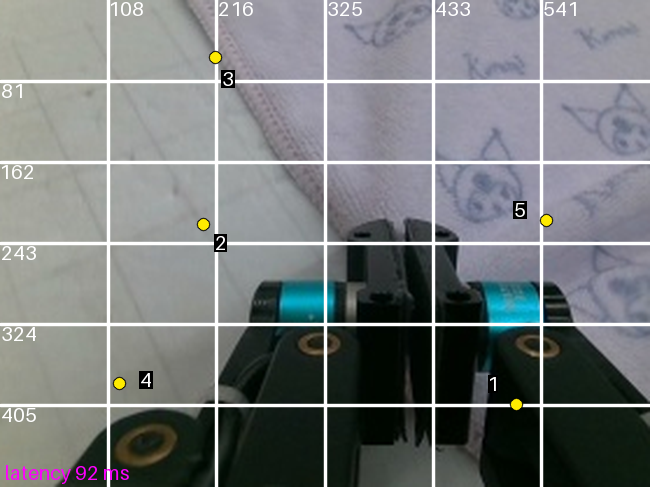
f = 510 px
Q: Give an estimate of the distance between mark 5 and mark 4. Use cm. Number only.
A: 9.7
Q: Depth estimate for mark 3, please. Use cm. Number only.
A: 14.8
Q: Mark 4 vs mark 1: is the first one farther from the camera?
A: Yes.
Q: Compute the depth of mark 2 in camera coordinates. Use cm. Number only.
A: 12.0
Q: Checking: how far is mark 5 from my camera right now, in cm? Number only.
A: 11.4
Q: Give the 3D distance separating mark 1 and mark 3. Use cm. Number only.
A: 12.6
